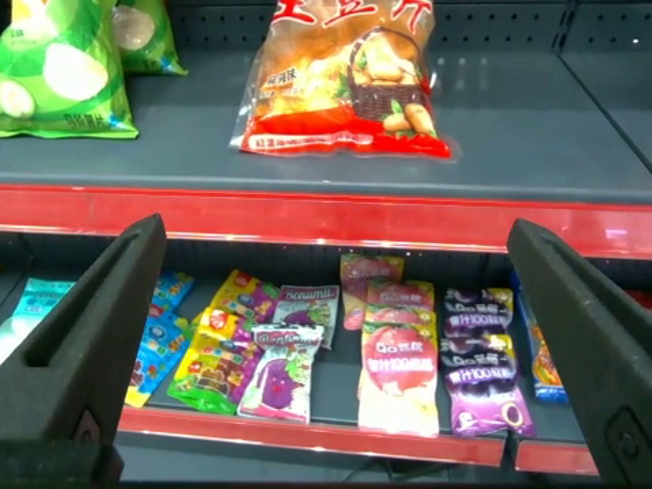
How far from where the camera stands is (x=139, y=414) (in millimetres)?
625

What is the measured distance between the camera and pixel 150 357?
2.174ft

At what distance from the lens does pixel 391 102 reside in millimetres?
360

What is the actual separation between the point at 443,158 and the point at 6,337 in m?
0.752

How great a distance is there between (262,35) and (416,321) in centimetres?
45.8

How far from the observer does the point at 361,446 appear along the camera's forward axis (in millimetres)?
619

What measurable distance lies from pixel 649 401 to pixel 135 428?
0.694 meters

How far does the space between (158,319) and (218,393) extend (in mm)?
170

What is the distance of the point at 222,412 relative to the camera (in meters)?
0.609

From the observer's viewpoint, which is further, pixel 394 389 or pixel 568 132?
pixel 394 389

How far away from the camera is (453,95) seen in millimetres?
459

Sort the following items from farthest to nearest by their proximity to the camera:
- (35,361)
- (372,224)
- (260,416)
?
(260,416)
(372,224)
(35,361)

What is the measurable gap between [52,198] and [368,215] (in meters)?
0.257

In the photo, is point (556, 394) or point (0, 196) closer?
point (0, 196)

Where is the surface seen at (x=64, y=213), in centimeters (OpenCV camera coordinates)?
(-21.5, -2.5, 35.8)

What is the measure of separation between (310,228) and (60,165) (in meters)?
0.221

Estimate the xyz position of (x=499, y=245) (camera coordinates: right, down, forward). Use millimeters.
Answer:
(129, 1, 338)

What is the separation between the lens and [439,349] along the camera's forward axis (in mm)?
689

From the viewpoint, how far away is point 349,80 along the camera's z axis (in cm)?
35.9

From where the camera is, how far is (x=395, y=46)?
0.358 m

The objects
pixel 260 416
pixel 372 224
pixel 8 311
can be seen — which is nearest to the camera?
pixel 372 224

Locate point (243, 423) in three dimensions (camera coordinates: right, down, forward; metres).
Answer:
(-0.114, 0.249, 0.611)

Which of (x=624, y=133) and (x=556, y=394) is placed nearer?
(x=624, y=133)
